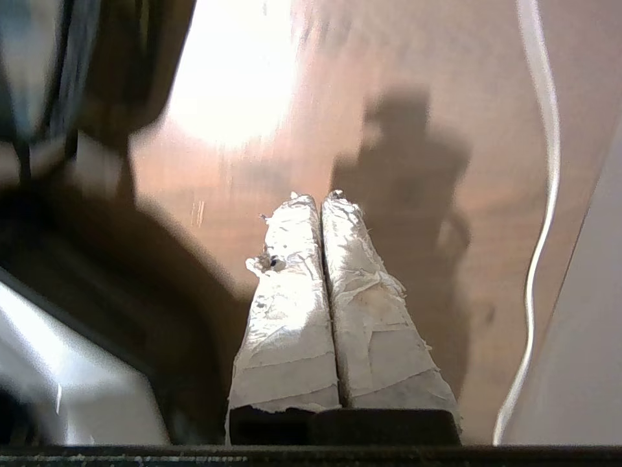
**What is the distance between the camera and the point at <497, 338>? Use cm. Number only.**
59.8

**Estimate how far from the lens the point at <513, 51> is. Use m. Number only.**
0.469

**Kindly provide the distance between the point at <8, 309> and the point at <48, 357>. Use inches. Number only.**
1.9

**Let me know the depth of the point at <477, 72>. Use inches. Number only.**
18.7

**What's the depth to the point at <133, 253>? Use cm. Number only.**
54.1

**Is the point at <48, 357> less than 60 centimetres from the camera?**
Yes.

